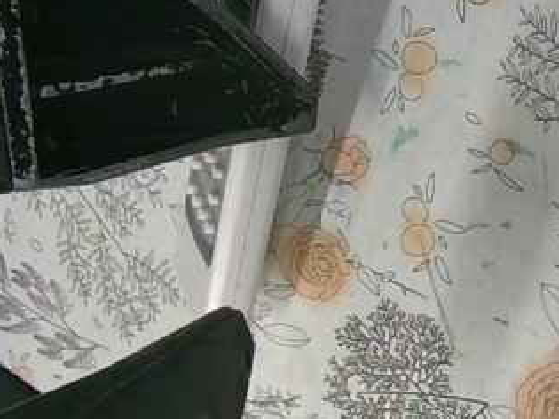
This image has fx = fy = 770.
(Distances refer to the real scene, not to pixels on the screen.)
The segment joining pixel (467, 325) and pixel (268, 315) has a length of 8.1 cm.
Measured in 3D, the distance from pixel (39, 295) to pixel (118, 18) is 20.4 cm.
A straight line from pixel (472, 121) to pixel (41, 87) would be 12.5 cm long.
